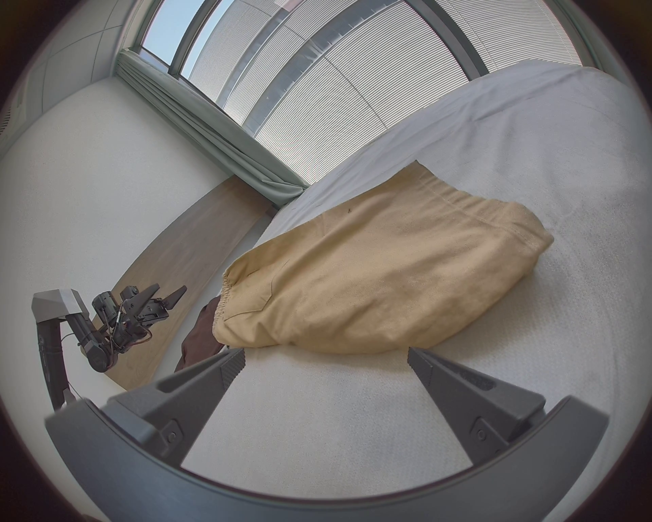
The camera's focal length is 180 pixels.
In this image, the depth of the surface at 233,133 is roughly 92 cm.
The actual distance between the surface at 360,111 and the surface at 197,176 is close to 116 cm.
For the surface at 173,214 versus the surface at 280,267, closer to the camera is the surface at 280,267.
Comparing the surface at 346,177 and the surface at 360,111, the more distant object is the surface at 360,111.
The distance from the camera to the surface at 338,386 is 12 cm.
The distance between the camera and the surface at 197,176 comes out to 100 cm.
